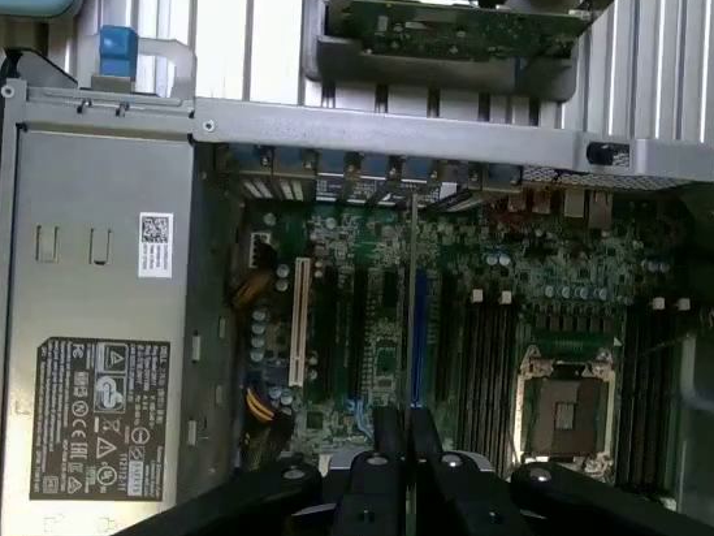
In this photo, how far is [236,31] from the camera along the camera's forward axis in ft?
1.210

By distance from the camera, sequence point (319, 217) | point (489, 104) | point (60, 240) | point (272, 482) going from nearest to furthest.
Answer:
1. point (272, 482)
2. point (60, 240)
3. point (319, 217)
4. point (489, 104)

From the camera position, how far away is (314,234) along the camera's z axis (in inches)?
13.65

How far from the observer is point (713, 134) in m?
0.407

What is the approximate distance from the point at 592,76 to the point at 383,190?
228mm

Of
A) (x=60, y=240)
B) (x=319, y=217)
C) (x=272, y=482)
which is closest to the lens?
(x=272, y=482)

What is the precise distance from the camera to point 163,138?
201 mm

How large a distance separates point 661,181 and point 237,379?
0.272m

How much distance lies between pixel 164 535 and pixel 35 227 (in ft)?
0.531

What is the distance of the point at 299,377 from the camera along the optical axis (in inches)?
13.52

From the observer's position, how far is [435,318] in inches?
14.17

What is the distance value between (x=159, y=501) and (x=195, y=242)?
0.347ft

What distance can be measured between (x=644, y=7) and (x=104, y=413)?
1.532 feet

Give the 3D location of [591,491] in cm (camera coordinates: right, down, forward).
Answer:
(4.4, 4.2, 9.4)

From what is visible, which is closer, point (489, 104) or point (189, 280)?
point (189, 280)

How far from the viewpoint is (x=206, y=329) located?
0.808ft

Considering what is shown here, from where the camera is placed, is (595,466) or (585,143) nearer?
(585,143)

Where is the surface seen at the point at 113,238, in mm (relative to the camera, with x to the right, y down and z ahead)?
(-95, -11, 201)

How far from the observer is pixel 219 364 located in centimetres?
28.4

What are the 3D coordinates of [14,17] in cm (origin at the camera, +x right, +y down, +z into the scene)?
(-22.0, -16.1, 32.9)

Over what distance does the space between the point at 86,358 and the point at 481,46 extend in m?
0.299

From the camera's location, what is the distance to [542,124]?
1.288 feet
